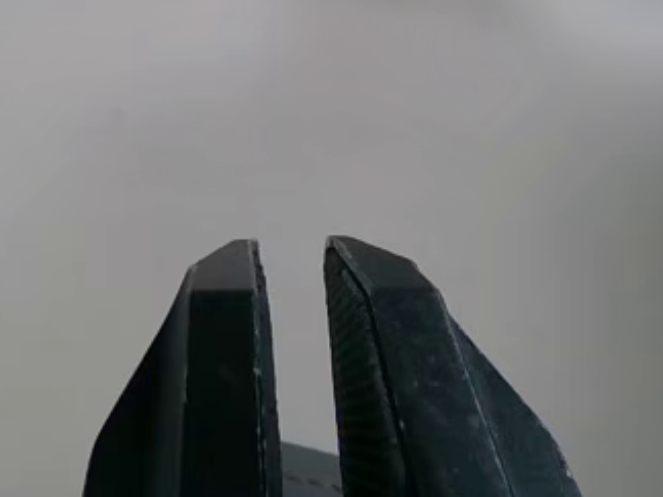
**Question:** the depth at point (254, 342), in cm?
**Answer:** 7.4 centimeters.

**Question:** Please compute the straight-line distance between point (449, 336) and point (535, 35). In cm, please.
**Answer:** 21.9 centimeters.

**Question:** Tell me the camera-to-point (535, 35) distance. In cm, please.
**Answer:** 27.3 centimeters.

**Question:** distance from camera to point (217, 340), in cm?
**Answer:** 7.3 centimeters.

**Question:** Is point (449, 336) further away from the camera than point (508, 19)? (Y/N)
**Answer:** N.

